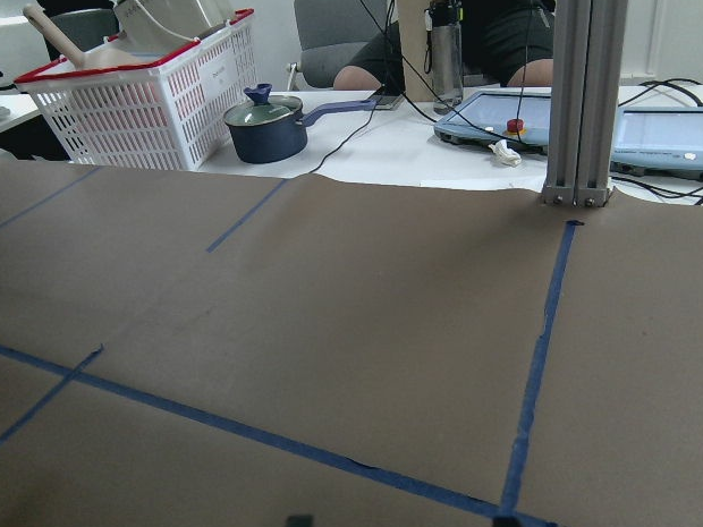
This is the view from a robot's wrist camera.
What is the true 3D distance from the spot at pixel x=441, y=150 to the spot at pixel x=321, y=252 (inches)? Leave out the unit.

19.9

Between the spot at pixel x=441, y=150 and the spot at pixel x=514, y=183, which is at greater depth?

spot at pixel x=441, y=150

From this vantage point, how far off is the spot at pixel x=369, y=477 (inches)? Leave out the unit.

14.2

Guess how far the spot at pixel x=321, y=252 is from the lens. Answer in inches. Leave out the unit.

23.8

